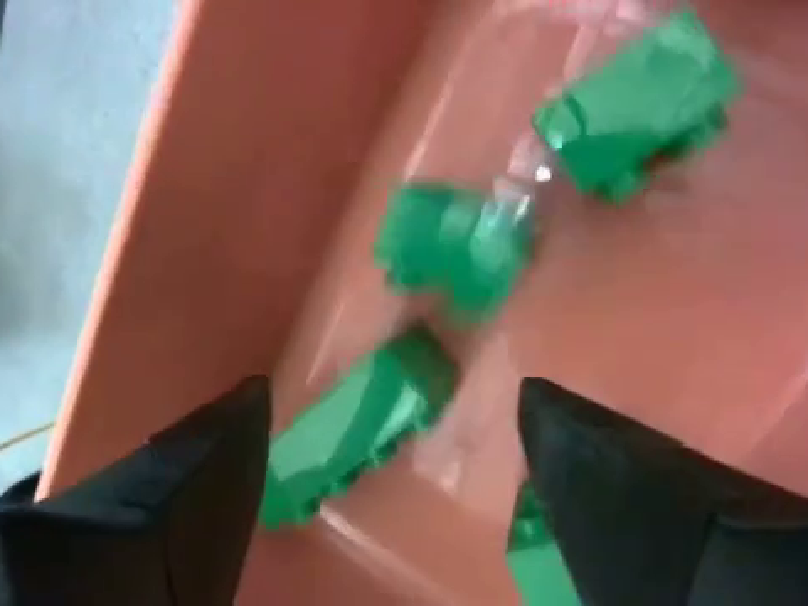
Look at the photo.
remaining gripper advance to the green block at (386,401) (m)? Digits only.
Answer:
0.019
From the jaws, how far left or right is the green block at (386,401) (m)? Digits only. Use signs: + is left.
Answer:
0.002
